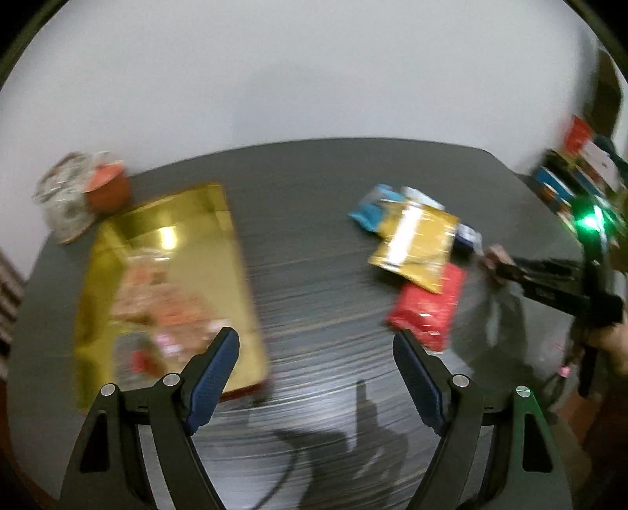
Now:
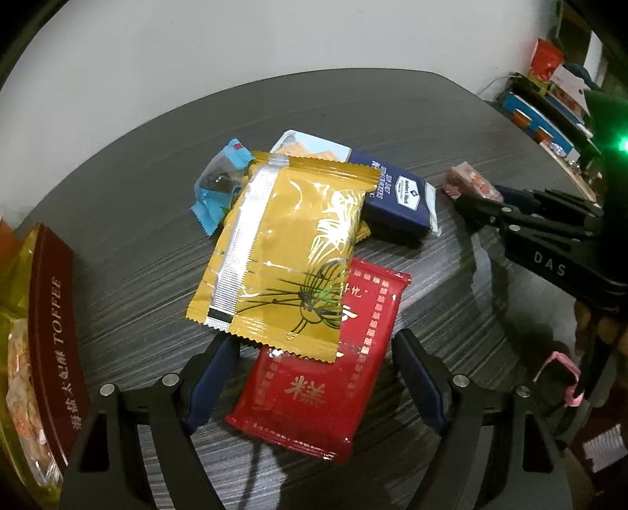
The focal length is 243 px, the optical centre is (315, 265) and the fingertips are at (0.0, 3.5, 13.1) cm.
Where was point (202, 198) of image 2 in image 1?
[367, 211]
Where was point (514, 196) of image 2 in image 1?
[528, 263]
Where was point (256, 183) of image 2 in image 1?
[408, 212]
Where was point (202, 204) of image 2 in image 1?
[364, 214]
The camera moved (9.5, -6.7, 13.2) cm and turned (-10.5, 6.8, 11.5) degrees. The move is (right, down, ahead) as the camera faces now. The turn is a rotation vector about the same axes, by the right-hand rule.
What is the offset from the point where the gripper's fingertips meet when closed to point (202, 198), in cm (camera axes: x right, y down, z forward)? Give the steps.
In image 1: (367, 211)
Lens distortion: too large to triangulate
Depth by eye ~ 15.1 cm
Right of the camera ~ -7.8 cm
Down from the camera ~ -4.7 cm
From the fingertips = (right, down, depth) - fingertips = (-7.8, -4.7, 15.1) - (0.0, 3.5, 13.1) = (-7.8, -8.2, 2.0) cm
If I closed now, would that point be between the fingertips? no
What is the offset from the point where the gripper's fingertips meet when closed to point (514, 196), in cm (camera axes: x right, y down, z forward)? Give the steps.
In image 1: (528, 263)
Lens distortion: too large to triangulate
Depth by eye ~ 14.8 cm
Right of the camera ~ 16.9 cm
Down from the camera ~ -5.9 cm
From the fingertips = (right, down, depth) - fingertips = (16.9, -5.9, 14.8) - (0.0, 3.5, 13.1) = (16.9, -9.4, 1.7) cm
If I closed now, would that point be between the fingertips? no
